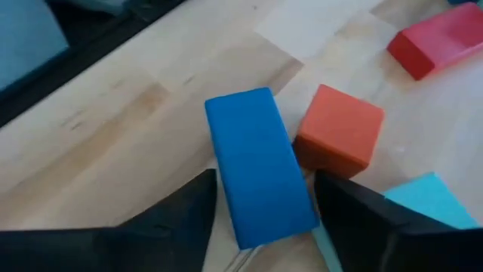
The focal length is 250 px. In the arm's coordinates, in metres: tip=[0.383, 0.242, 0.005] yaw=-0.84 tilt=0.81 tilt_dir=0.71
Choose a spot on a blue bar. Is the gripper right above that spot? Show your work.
Blue bar: pixel (259, 177)
Going straight down, the gripper lands at: (270, 178)
Error right in the image ≈ -0.006 m
Error up in the image ≈ -0.007 m
Image right, in the arm's axes = (cos(yaw), sin(yaw)) = (cos(-0.84), sin(-0.84)) = (0.667, -0.745)
Image up, in the arm's axes = (-sin(yaw), cos(yaw)) = (0.745, 0.667)
Move = error right × image right + error up × image up = -0.006 × (0.667, -0.745) + (-0.007) × (0.745, 0.667) = (-0.009, 0.000) m
New position = tip + move = (0.383, 0.242) + (-0.009, 0.000) = (0.374, 0.242) m
Distance to move = √((-0.009)² + 0.000²) = 0.009 m
Lined up (within 0.02 m)? 0.009 < 0.02, so yes
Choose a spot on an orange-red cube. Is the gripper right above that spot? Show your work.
Orange-red cube: pixel (340, 136)
Going straight down, the gripper lands at: (270, 178)
Error right in the image ≈ 0.026 m
Error up in the image ≈ 0.011 m
Image right, in the arm's axes = (cos(yaw), sin(yaw)) = (cos(-0.84), sin(-0.84)) = (0.667, -0.745)
Image up, in the arm's axes = (-sin(yaw), cos(yaw)) = (0.745, 0.667)
Move = error right × image right + error up × image up = 0.026 × (0.667, -0.745) + 0.011 × (0.745, 0.667) = (0.026, -0.012) m
New position = tip + move = (0.383, 0.242) + (0.026, -0.012) = (0.409, 0.230) m
Distance to move = √(0.026² + (-0.012)²) = 0.029 m
Lined up (within 0.02 m)? 0.029 ≥ 0.02, so no
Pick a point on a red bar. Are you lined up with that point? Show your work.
Red bar: pixel (445, 38)
Going straight down, the gripper lands at: (270, 178)
Error right in the image ≈ 0.102 m
Error up in the image ≈ 0.081 m
Image right, in the arm's axes = (cos(yaw), sin(yaw)) = (cos(-0.84), sin(-0.84)) = (0.667, -0.745)
Image up, in the arm's axes = (-sin(yaw), cos(yaw)) = (0.745, 0.667)
Move = error right × image right + error up × image up = 0.102 × (0.667, -0.745) + 0.081 × (0.745, 0.667) = (0.128, -0.022) m
New position = tip + move = (0.383, 0.242) + (0.128, -0.022) = (0.511, 0.220) m
Distance to move = √(0.128² + (-0.022)²) = 0.130 m
Lined up (within 0.02 m)? 0.130 ≥ 0.02, so no
